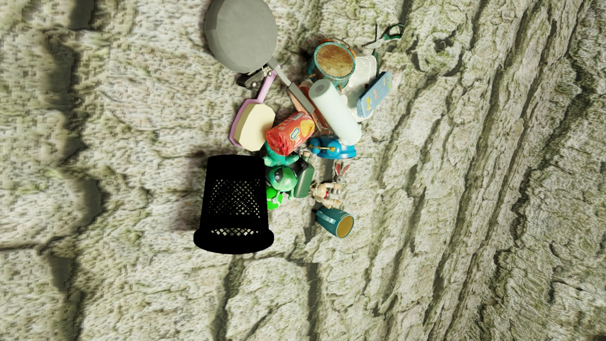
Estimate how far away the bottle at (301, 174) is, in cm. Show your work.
Edge pixels: (303, 149), (301, 197)
True span: about 13.8 cm
Span in the image = sqrt((303 - 301)^2 + (197 - 149)^2) = 48 px
Focal length: about 430 px
Depth = focal length * true span / span in the image = 430 * 13.8 / 48 = 123.6 cm
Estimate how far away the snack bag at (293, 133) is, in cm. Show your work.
Edge pixels: (270, 148), (312, 118)
True span: about 13.2 cm
Span in the image = sqrt((312 - 270)^2 + (148 - 118)^2) = 52 px
Depth = focal length * true span / span in the image = 430 * 13.2 / 52 = 109.2 cm
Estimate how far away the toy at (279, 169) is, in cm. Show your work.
Edge pixels: (266, 141), (278, 205)
True span: about 17.0 cm
Span in the image = sqrt((278 - 266)^2 + (205 - 141)^2) = 65 px
Depth = focal length * true span / span in the image = 430 * 17.0 / 65 = 112.5 cm
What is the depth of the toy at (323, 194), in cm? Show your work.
Edge pixels: (310, 188), (340, 188)
True span: about 9.5 cm
Span in the image = 340 - 310 = 30 px
Depth = focal length * true span / span in the image = 430 * 9.5 / 30 = 136.2 cm
